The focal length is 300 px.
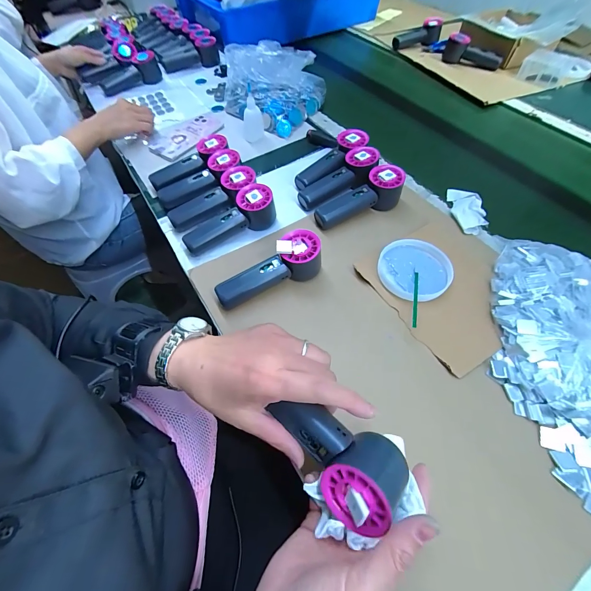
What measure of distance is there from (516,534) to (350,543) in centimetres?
17.8

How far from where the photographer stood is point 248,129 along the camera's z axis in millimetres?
638

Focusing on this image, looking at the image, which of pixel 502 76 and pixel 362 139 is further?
pixel 502 76

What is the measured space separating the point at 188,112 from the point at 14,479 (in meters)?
0.801

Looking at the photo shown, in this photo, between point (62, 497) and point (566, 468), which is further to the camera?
point (566, 468)

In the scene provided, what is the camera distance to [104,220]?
72.6 cm

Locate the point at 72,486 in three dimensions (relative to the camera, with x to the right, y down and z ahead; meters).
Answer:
(-0.130, 0.112, 0.178)

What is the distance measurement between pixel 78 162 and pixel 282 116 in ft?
1.357

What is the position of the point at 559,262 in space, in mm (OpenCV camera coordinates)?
(375, -47, 430)

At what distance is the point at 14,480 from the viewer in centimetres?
15.7

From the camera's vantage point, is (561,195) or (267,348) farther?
(561,195)

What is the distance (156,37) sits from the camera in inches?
36.18

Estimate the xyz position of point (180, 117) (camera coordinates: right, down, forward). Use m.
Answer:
(-0.275, -0.426, 0.725)

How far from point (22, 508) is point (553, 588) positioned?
0.405 metres

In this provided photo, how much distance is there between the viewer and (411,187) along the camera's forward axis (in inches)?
21.80

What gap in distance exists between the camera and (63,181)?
54.7cm

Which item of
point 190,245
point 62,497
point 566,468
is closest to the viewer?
point 62,497

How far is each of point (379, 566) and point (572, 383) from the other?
288 millimetres

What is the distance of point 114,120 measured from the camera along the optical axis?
62.4cm

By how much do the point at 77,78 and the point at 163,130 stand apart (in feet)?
1.172

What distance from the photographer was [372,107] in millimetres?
771

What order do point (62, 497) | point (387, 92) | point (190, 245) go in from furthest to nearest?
1. point (387, 92)
2. point (190, 245)
3. point (62, 497)

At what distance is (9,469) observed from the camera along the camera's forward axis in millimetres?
157
